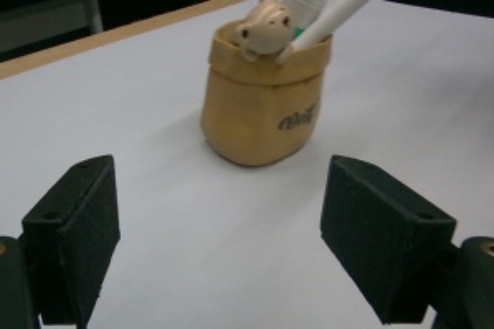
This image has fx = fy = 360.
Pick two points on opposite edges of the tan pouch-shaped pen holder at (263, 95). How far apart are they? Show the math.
Real size ≈ 7.5 cm
Edge pixels: (207, 87), (317, 107)
Apparent size = √((317 - 207)² + (107 - 87)²) = 112 px
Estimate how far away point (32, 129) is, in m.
0.299
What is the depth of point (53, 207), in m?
0.077
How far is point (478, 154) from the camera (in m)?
0.257
